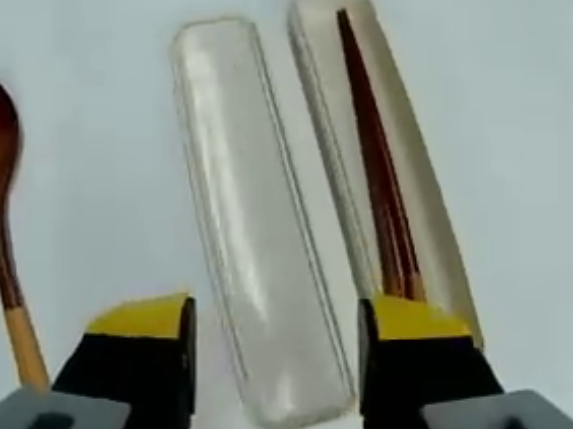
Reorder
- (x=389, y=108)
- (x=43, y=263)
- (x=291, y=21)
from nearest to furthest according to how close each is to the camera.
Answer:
(x=43, y=263)
(x=389, y=108)
(x=291, y=21)

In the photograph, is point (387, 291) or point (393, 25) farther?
point (393, 25)

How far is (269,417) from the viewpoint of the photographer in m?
0.203

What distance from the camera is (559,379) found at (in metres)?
0.231

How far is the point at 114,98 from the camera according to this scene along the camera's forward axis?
0.228 metres

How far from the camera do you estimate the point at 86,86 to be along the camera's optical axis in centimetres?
22.6

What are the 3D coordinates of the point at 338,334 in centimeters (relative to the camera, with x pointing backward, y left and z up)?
(-21.8, -2.7, -6.4)

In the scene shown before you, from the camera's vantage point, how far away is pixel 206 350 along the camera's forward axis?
0.208 m

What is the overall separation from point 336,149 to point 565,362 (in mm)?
216

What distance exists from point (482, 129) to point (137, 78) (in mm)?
224

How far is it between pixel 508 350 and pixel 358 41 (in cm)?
21.7

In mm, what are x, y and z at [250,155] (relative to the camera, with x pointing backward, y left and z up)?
(-232, 19, 32)

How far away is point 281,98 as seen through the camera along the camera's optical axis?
24.3 cm

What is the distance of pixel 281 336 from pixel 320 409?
1.78 inches

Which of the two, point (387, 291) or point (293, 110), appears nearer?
point (387, 291)

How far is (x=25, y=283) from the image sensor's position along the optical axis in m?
0.198

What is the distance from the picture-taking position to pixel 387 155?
23.2 cm

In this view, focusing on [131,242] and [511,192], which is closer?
[131,242]

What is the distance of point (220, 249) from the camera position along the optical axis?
21.9cm

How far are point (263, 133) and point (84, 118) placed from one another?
104 mm

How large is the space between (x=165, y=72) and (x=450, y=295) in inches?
8.04

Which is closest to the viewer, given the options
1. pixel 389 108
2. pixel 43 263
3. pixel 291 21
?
pixel 43 263

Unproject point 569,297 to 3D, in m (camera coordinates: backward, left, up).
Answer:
(-0.245, -0.190, -0.070)
